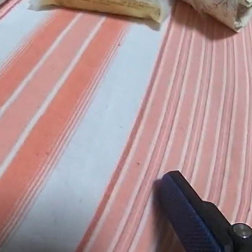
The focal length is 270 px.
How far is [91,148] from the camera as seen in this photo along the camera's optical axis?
0.407 ft

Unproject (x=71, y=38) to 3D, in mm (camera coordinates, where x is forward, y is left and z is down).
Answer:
(160, 33, -55)

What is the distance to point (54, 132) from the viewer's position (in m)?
0.124

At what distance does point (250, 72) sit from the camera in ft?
0.574

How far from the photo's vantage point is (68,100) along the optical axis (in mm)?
135

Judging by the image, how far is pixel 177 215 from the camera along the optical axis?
0.102 metres

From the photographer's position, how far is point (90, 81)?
14.5cm

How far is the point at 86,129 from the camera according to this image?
0.422 ft

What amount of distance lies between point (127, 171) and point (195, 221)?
43 mm

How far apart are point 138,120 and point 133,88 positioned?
2.0cm

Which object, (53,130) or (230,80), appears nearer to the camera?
(53,130)

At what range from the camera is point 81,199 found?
11.0cm

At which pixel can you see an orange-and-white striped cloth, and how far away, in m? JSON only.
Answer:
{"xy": [53, 92], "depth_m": 0.136}

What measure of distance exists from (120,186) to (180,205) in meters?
0.030

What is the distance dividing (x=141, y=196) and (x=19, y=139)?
62mm

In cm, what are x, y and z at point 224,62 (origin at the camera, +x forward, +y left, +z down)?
(17.6, -7.0, -4.1)

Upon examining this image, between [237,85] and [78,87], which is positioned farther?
[237,85]
